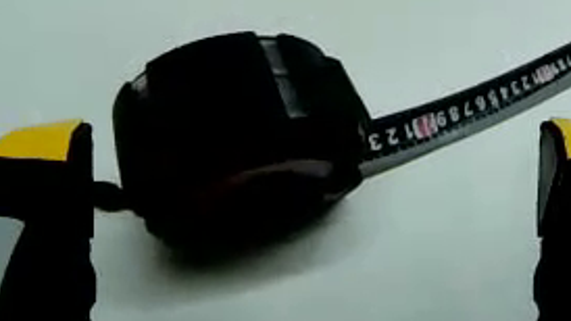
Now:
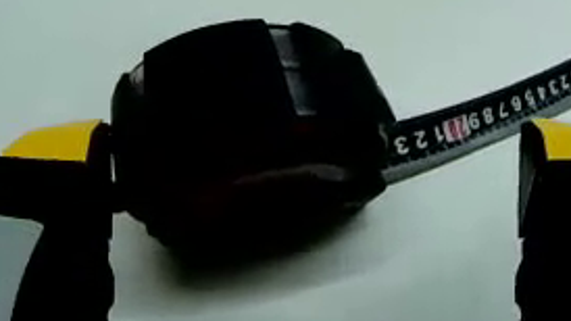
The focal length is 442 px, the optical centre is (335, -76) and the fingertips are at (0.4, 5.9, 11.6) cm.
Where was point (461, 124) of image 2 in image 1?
[429, 121]
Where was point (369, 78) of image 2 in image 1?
[348, 81]
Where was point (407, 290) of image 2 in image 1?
[385, 277]
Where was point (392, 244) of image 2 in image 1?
[370, 235]
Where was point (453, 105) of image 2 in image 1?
[421, 104]
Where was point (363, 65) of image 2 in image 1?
[342, 70]
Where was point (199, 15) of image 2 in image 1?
[187, 21]
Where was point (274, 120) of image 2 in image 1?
[266, 122]
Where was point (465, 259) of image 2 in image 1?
[438, 247]
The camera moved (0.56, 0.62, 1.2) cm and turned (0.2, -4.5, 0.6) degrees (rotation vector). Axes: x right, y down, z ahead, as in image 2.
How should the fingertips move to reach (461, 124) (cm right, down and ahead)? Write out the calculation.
In image 1: (429, 121)
Lens distortion: too large to triangulate
Estimated depth ≈ 18.4 cm
Right of the camera ≈ 5.9 cm
Down from the camera ≈ 9.2 cm
From the fingertips = (right, down, depth) - fingertips = (5.9, 9.2, 18.4) - (0.4, 5.9, 11.6) = (5.5, 3.3, 6.8) cm
If I closed now, would that point be between the fingertips? no
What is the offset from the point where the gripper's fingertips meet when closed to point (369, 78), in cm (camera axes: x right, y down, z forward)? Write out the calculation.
In image 1: (348, 81)
Lens distortion: too large to triangulate
Estimated depth ≈ 12.1 cm
Right of the camera ≈ 1.0 cm
Down from the camera ≈ 4.4 cm
From the fingertips = (right, down, depth) - fingertips = (1.0, 4.4, 12.1) - (0.4, 5.9, 11.6) = (0.6, -1.5, 0.5) cm
If I closed now, would that point be between the fingertips? maybe
